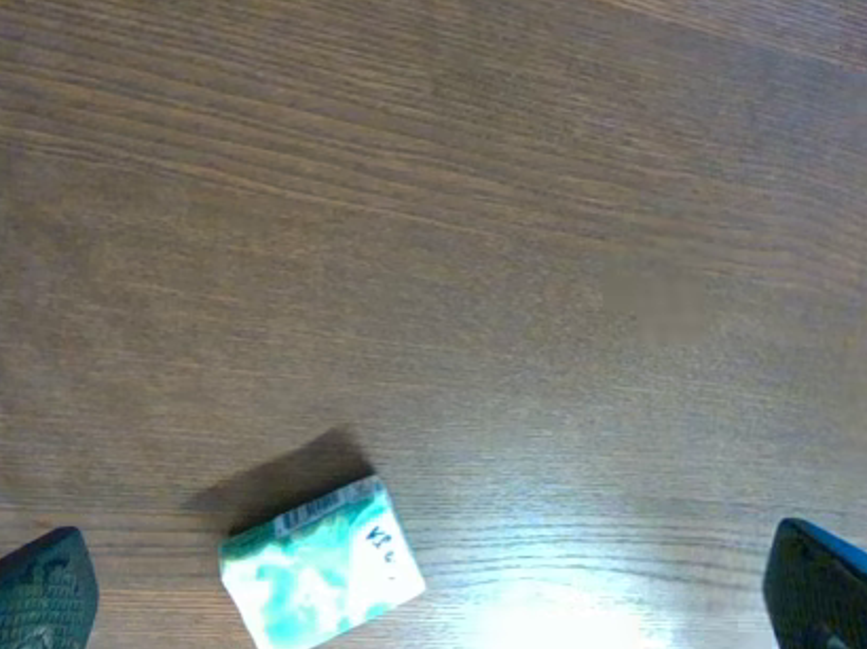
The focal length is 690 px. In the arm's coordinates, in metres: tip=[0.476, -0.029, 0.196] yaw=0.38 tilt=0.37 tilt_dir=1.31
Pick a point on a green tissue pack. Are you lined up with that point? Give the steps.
Green tissue pack: pixel (318, 565)
Going straight down, the gripper lands at: (324, 321)
Gap right in the picture ≈ -0.005 m
Gap up in the picture ≈ -0.097 m
Picture right, in the arm's axes = (cos(yaw), sin(yaw)) = (cos(0.38), sin(0.38)) = (0.929, 0.371)
Picture up, in the arm's axes = (-sin(yaw), cos(yaw)) = (-0.371, 0.929)
Move = gap right * picture right + gap up * picture up = -0.005 * (0.929, 0.371) + (-0.097) * (-0.371, 0.929) = (0.031, -0.092) m
Goal = tip + move = (0.476, -0.029) + (0.031, -0.092) = (0.507, -0.121) m
Distance to move = sqrt(0.031^2 + (-0.092)^2) = 0.097 m
Lined up (within 0.02 m)? 0.097 >= 0.02, so no
